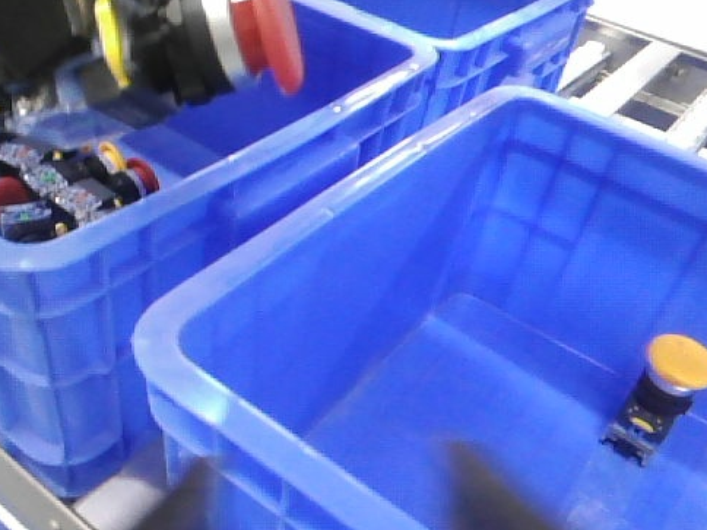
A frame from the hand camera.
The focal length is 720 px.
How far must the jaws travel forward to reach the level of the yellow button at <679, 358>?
270 mm
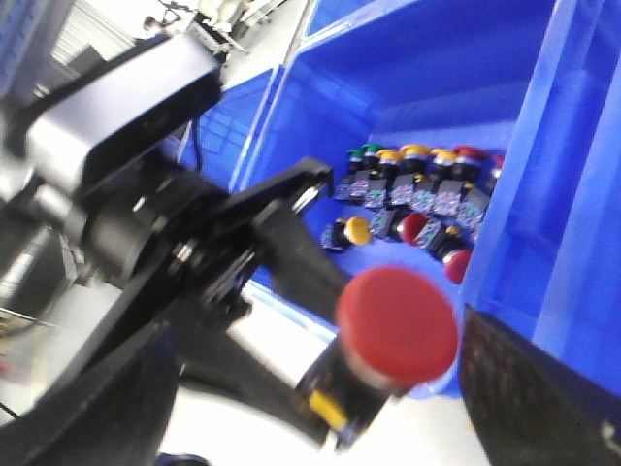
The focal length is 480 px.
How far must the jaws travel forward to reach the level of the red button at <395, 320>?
23 mm
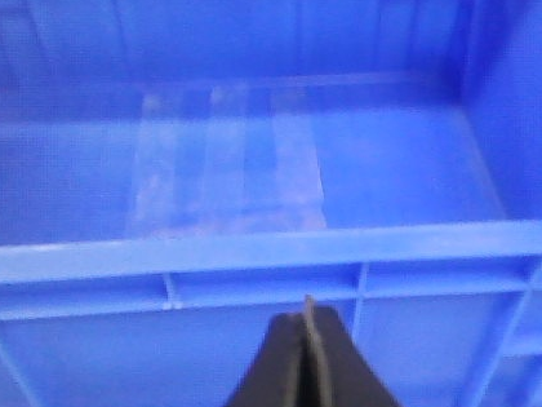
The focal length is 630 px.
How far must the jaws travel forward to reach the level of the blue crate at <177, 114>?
402 mm
